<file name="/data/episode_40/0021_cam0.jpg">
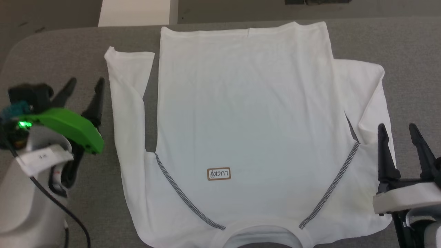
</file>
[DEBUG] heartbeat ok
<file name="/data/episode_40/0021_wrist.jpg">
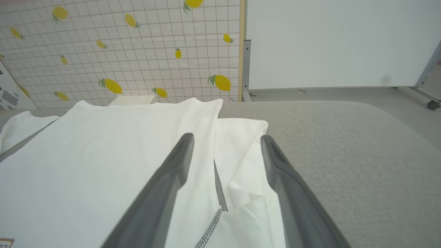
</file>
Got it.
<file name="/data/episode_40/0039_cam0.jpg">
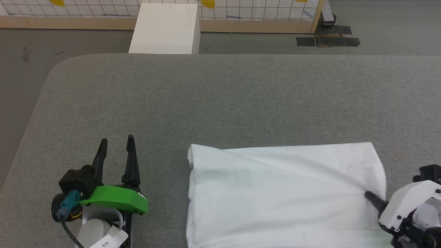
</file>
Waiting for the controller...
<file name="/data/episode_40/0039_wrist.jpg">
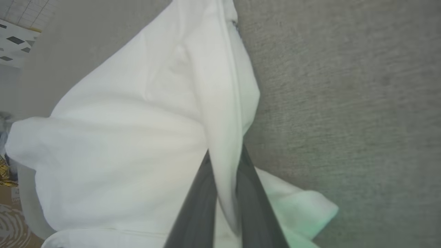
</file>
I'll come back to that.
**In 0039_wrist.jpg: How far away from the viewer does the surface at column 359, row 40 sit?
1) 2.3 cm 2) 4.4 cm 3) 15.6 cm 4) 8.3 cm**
4)

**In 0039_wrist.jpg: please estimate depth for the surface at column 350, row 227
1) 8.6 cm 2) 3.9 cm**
1)

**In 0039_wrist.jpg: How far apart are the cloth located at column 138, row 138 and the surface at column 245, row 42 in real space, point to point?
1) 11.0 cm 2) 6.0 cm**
1)

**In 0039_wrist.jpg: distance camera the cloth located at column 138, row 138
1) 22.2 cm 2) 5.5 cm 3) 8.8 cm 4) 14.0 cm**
4)

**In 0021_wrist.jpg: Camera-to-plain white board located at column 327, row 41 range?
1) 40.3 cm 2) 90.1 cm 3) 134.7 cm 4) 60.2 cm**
2)

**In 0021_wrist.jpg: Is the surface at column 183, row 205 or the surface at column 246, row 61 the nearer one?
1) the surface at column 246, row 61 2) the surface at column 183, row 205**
2)

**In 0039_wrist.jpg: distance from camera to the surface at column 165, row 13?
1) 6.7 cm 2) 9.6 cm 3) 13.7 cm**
3)

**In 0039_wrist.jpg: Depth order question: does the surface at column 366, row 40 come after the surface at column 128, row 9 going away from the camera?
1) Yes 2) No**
2)

